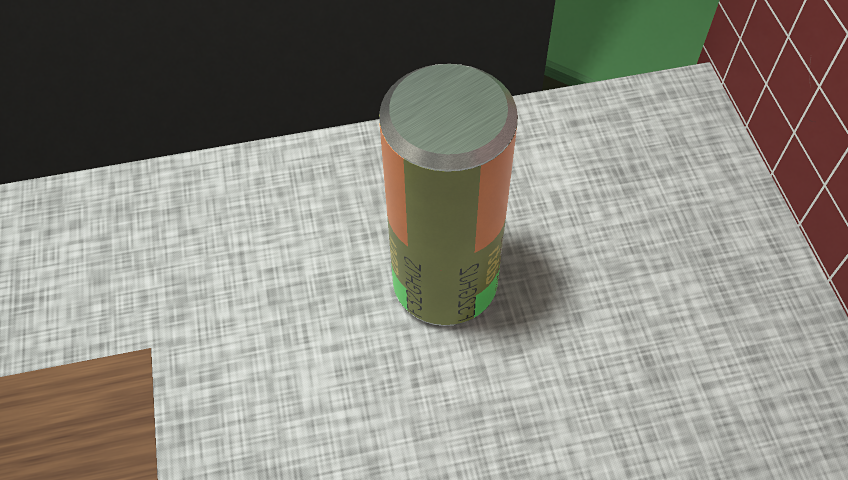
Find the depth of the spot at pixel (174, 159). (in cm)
48.5
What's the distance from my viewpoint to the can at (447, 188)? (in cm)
32.6
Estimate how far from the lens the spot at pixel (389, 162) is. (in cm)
33.4
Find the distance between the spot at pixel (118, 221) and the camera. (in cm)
46.3
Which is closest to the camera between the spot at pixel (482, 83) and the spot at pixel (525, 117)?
spot at pixel (482, 83)
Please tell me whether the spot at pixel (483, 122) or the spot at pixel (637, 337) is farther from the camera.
spot at pixel (637, 337)
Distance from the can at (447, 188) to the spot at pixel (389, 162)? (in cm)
2.6
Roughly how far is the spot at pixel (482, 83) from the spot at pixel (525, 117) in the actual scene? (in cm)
16.9
